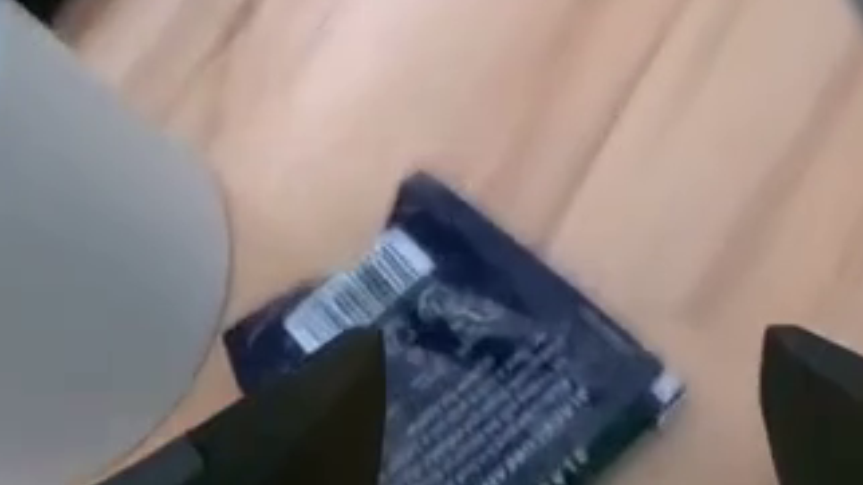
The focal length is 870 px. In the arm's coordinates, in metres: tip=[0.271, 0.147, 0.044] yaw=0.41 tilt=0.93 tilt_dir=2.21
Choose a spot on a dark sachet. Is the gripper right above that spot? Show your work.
Dark sachet: at (526, 387)
Going straight down, the gripper lands at: (648, 478)
Error right in the image: about -0.019 m
Error up in the image: about 0.016 m
Image right, in the arm's axes = (cos(yaw), sin(yaw)) = (cos(0.41), sin(0.41)) = (0.917, 0.399)
Image up, in the arm's axes = (-sin(yaw), cos(yaw)) = (-0.399, 0.917)
Move = error right * image right + error up * image up = -0.019 * (0.917, 0.399) + 0.016 * (-0.399, 0.917) = (-0.024, 0.007) m
New position = tip + move = (0.271, 0.147) + (-0.024, 0.007) = (0.247, 0.154) m
Length of the move = sqrt((-0.024)^2 + 0.007^2) = 0.025 m
Lined up (within 0.02 m)? 0.025 >= 0.02, so no
